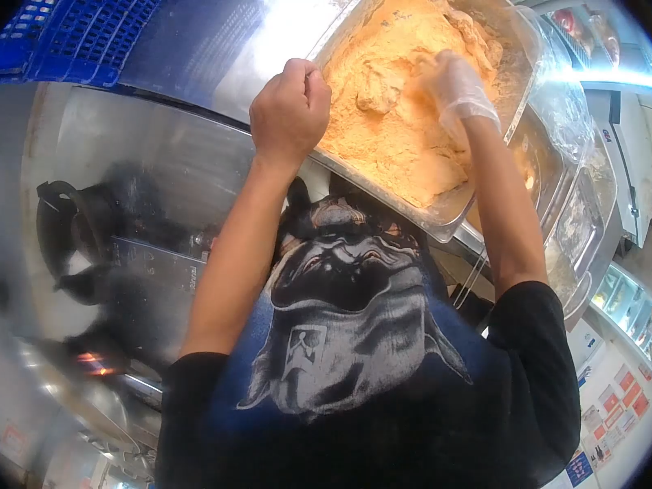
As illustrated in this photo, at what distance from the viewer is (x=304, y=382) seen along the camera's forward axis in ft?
0.387

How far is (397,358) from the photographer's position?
103 millimetres

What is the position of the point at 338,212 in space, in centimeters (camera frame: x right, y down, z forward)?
(1.9, -4.8, 37.4)

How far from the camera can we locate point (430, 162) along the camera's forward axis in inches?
14.93

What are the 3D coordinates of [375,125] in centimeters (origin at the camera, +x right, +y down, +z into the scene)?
(8.9, -21.3, 40.5)

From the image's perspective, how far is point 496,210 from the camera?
0.906 feet

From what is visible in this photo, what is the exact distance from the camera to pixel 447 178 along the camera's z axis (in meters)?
0.378

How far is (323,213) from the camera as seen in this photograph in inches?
15.09

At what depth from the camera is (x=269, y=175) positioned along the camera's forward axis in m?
0.272

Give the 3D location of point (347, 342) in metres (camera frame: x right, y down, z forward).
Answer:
(0.013, 0.057, 0.137)

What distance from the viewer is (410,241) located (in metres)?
0.377

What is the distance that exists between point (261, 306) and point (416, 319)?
0.177 meters

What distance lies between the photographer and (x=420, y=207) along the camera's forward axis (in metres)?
0.417

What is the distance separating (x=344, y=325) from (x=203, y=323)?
0.192m
